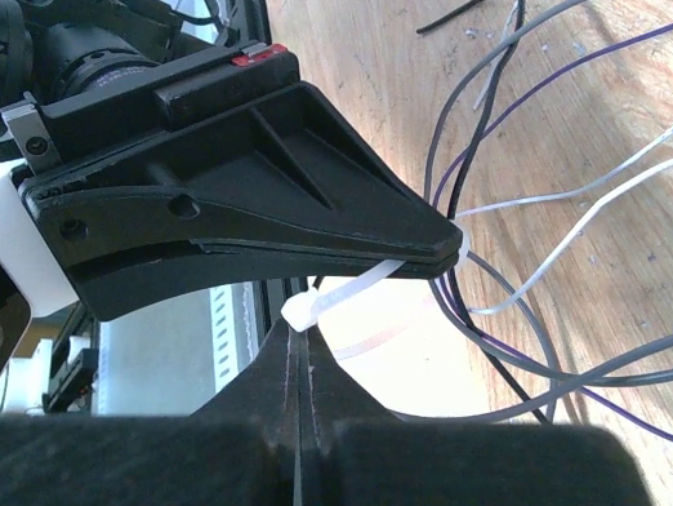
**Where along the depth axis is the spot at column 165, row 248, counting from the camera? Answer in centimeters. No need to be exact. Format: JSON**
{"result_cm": 16}

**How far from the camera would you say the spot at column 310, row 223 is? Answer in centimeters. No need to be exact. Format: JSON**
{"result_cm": 15}

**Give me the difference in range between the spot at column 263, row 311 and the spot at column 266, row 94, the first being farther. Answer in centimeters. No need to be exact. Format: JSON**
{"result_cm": 18}

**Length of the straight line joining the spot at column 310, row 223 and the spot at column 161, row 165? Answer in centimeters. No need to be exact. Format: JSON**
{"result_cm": 5}

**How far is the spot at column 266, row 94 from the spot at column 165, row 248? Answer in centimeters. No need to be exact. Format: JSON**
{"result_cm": 6}

